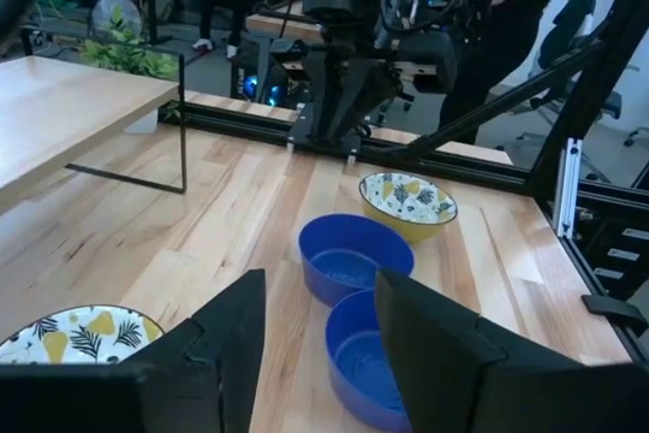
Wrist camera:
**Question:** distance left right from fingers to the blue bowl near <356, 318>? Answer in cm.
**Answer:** Right 5.1 cm

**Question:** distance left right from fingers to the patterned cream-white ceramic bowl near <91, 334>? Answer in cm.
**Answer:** Left 15.9 cm

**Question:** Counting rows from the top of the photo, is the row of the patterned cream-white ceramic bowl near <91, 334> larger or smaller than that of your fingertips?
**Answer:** Larger

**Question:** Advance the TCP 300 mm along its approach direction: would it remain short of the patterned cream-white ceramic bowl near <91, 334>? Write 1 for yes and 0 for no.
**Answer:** 0

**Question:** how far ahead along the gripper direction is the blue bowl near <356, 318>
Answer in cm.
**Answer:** Roughly 21.0 cm

